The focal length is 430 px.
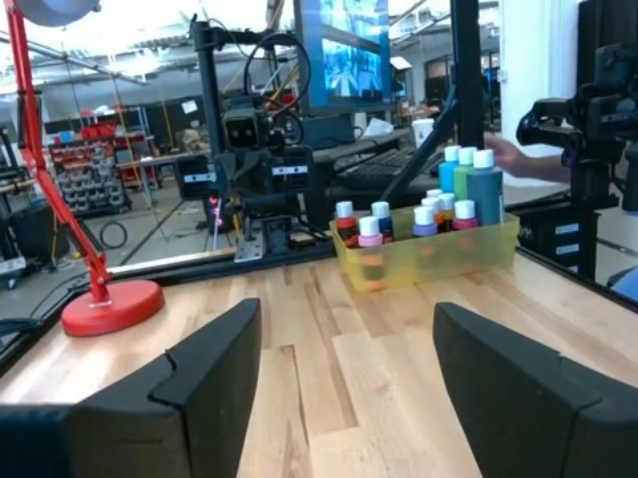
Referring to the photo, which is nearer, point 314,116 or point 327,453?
point 327,453

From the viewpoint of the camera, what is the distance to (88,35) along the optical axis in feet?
11.015

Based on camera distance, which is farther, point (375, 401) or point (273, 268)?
point (273, 268)

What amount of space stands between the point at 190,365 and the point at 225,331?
0.015 m

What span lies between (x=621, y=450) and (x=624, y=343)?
0.359 m

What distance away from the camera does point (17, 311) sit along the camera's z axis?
7.179ft

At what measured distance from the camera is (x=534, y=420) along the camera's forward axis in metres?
0.067

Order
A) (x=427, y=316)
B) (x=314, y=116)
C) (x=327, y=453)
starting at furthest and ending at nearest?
(x=314, y=116) > (x=427, y=316) > (x=327, y=453)

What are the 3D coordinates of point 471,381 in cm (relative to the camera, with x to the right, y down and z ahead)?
(3.1, 2.9, 8.7)

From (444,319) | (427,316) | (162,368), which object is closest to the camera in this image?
(162,368)

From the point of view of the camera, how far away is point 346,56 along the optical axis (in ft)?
3.756

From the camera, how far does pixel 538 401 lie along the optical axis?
0.066m

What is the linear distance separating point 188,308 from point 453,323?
1.351 ft

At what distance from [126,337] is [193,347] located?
395mm

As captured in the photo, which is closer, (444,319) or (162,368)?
(162,368)

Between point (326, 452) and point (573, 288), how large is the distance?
29.6 cm

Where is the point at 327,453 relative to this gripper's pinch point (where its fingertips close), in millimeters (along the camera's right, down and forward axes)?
(-2, 118, 166)

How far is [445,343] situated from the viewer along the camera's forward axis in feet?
0.326

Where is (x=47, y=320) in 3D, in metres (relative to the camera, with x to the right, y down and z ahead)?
(-0.302, 0.091, 0.466)

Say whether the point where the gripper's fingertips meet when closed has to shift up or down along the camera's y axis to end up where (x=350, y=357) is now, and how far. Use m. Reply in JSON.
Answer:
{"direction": "down", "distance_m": 0.079}

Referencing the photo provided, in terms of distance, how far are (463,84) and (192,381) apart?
0.687 meters

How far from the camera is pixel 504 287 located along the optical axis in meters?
0.436

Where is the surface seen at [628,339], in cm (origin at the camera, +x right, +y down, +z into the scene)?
(24.5, 8.0, 34.3)

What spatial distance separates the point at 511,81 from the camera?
7.705ft

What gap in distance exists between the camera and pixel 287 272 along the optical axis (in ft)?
1.700

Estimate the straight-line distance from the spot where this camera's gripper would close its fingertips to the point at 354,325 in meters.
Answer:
0.300

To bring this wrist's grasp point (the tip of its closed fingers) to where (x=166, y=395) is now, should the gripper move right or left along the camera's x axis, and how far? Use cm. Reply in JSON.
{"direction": "left", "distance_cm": 2.9}
